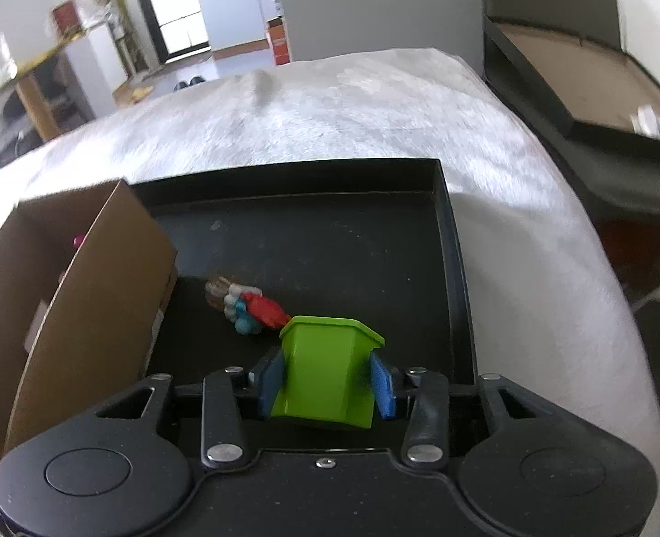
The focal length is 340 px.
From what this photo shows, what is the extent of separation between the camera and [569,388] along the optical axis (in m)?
0.16

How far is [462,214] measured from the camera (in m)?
0.26

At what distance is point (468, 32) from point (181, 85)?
5.499 feet

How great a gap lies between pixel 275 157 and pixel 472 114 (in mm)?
241

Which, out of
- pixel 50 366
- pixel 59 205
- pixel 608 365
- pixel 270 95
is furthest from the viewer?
pixel 270 95

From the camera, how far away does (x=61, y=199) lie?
0.640 ft

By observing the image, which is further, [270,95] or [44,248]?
[270,95]

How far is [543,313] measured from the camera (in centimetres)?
19.5

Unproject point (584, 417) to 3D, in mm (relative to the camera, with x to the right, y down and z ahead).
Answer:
(155, 89, 148)

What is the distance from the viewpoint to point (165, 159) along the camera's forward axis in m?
0.41

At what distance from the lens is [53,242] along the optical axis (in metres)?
0.23

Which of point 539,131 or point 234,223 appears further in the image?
point 539,131

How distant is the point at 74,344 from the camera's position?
0.14 metres

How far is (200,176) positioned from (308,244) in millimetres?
126

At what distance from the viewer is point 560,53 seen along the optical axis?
17.27 inches

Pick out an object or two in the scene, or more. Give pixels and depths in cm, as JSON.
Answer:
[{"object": "green bin", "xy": [323, 369], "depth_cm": 12.5}]

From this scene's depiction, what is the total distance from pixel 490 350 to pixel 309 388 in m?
0.12

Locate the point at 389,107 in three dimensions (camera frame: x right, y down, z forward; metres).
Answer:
(0.075, -0.204, 0.393)
